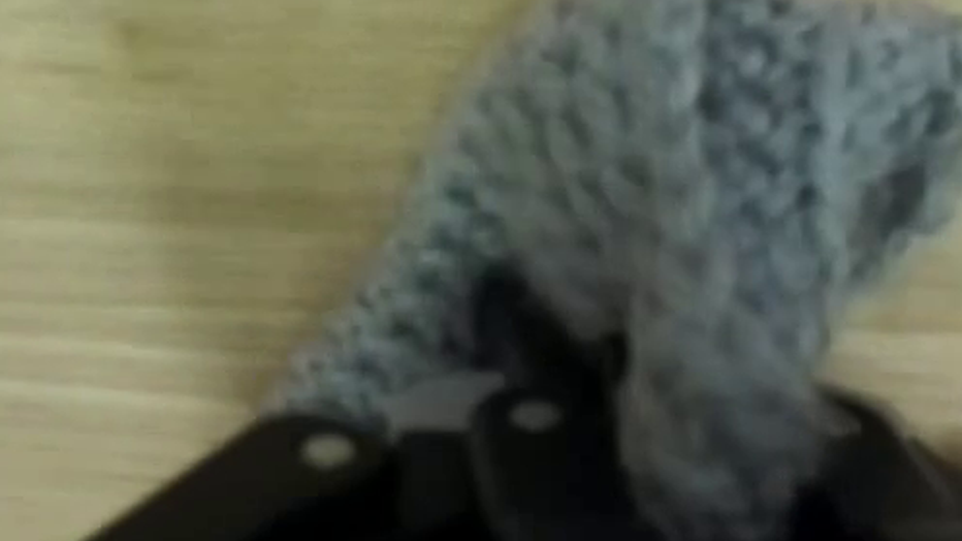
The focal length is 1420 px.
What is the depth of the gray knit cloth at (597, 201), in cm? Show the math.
Physical size ≈ 4.3 cm
Edge pixels: (453, 119), (833, 334)
Apparent size = sqrt((833 - 453)^2 + (334 - 119)^2) = 437 px
Depth = focal length * physical size / apparent size = 1420 * 4.3 / 437 = 14.0 cm
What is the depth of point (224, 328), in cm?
17.4
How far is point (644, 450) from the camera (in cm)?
12.6
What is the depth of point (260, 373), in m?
0.18
